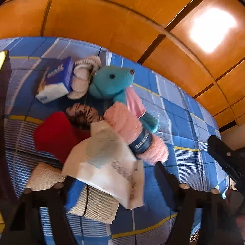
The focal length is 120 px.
### Compare the depth of the surface at (117,108) and the bed at (188,136); which is closer to the camera?
the surface at (117,108)

### Distance of the surface at (29,72) from camera < 80 mm? True or false?
false

### From the camera, how far is the surface at (120,134) (mm)?
148 mm

### Depth of the surface at (197,49) from the viewer (mm)?
310 mm

### Camera-to-surface at (140,94) range (mm)?
280 mm

### is the surface at (198,204) behind the surface at (110,106) depth-wise
True or false?
false

